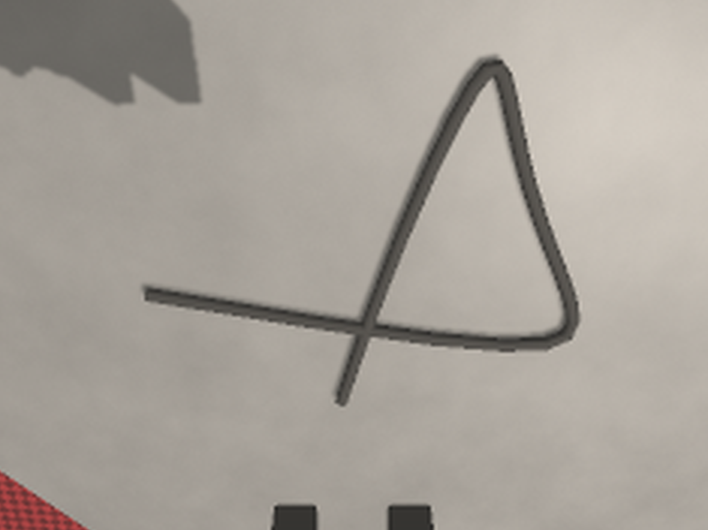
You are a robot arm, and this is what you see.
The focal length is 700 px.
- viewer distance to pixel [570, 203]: 31.1 cm.
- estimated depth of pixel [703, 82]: 28.8 cm.
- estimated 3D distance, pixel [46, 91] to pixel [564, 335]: 25.3 cm.
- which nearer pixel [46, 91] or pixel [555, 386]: Pixel [46, 91].
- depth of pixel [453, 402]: 36.1 cm.
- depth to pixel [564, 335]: 33.5 cm.
